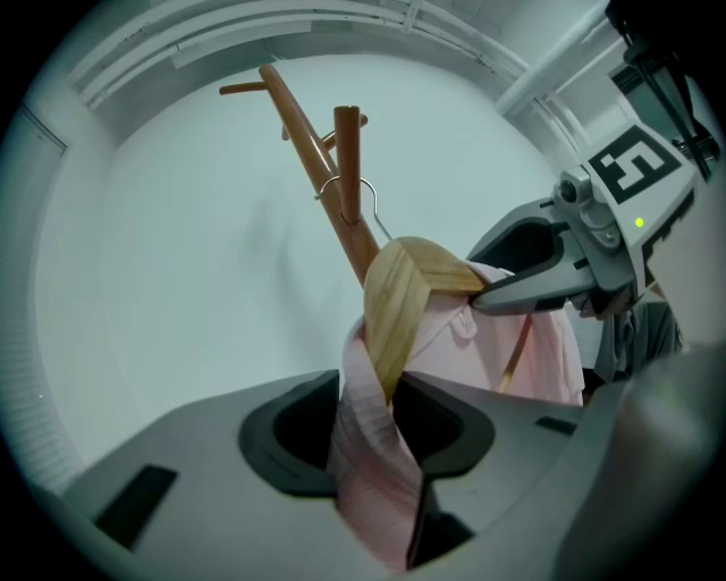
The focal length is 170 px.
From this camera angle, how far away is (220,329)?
1.021 ft

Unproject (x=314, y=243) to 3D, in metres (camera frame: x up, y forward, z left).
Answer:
(0.108, 0.387, 0.117)

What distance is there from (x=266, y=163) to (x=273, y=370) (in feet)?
1.74

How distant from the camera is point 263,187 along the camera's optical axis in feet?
1.19

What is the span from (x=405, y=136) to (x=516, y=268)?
560 millimetres

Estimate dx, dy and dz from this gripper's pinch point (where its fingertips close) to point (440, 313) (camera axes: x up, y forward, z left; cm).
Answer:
(3.7, 0.0, -4.4)

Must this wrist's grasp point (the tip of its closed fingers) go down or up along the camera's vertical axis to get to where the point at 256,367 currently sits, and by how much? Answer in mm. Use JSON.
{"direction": "down", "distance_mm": 123}

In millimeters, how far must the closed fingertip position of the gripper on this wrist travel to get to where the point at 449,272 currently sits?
83

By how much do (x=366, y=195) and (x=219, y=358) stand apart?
0.54 meters

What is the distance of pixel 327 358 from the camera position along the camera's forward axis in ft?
1.23

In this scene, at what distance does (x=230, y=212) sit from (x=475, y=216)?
0.70m

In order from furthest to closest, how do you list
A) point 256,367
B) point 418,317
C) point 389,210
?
1. point 389,210
2. point 256,367
3. point 418,317

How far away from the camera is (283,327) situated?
354 millimetres

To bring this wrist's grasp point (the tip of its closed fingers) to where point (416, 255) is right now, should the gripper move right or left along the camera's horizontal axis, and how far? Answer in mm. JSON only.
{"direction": "right", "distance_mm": 26}

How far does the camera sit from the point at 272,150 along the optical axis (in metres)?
0.37

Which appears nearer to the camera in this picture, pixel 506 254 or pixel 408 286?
pixel 408 286

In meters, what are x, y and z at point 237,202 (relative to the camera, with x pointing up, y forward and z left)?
(0.215, 0.340, 0.314)

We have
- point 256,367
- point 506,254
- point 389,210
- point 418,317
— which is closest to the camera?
point 418,317

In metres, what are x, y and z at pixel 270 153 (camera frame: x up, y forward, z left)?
(0.379, 0.368, 0.263)

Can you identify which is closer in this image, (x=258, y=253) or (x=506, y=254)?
(x=506, y=254)

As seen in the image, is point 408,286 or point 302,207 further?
point 302,207

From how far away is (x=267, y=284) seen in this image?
1.150 feet

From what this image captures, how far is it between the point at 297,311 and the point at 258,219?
0.24 meters

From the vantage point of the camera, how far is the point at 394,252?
106mm

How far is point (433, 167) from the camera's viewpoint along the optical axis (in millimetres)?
450

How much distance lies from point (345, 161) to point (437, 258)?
0.09m

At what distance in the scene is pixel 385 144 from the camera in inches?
16.66
